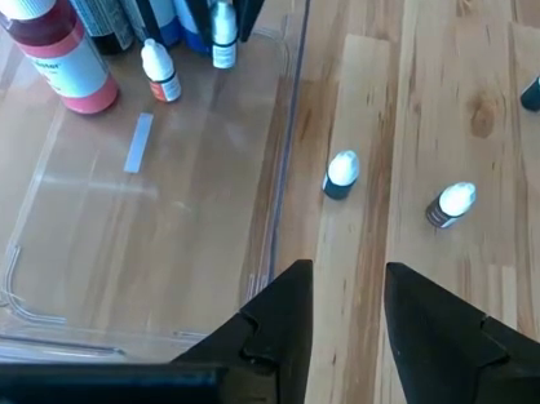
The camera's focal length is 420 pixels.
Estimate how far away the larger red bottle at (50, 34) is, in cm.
22.6
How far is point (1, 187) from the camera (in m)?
0.258
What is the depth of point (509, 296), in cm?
26.9
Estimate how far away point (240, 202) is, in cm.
27.2
